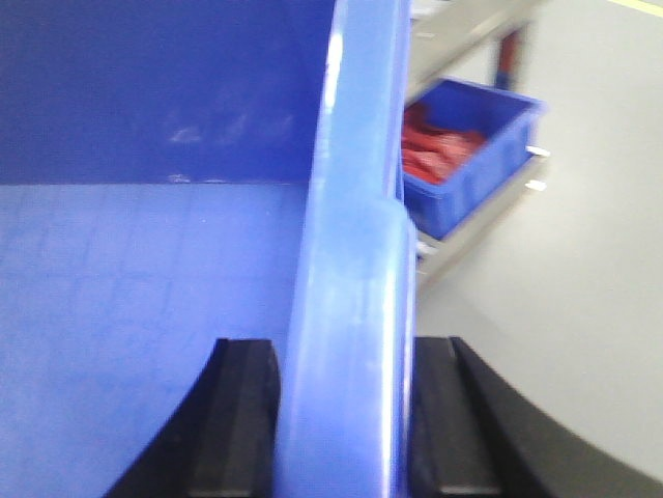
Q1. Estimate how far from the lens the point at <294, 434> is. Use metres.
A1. Roughly 0.090 metres.

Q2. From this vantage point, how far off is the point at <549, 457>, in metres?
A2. Roughly 0.069 metres.

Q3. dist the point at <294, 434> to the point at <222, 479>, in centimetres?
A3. Roughly 1.8 centimetres.

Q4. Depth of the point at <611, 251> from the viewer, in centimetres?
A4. Roughly 118.6 centimetres.

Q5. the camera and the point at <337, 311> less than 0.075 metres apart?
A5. Nope.

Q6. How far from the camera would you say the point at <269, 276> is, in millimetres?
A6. Roughly 295 millimetres.

